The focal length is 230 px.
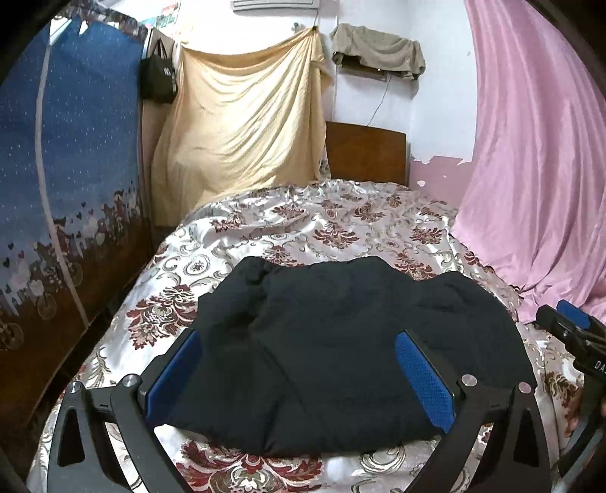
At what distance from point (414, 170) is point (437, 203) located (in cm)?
70.0

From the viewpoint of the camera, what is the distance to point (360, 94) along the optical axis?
152.6 centimetres

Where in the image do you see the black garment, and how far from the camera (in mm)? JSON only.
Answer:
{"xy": [341, 341], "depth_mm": 250}

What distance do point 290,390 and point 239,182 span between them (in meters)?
1.25

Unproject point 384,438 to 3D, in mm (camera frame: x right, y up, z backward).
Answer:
(89, -183, -184)

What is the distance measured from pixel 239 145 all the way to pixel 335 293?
1.30 m

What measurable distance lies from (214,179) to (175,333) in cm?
112.0

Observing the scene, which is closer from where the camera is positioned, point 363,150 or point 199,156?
point 199,156

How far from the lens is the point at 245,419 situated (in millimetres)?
189

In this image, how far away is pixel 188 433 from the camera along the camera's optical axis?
19.0 centimetres

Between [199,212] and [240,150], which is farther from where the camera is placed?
[240,150]

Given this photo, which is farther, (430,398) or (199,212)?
(199,212)

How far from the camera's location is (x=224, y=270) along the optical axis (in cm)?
51.7

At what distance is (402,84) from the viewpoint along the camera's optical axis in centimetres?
143.3

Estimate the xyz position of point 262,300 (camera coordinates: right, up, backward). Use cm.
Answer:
(-5.1, -5.0, -31.2)

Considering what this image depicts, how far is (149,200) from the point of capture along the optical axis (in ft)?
4.04

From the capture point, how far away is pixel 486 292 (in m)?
0.34

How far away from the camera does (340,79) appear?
1473mm
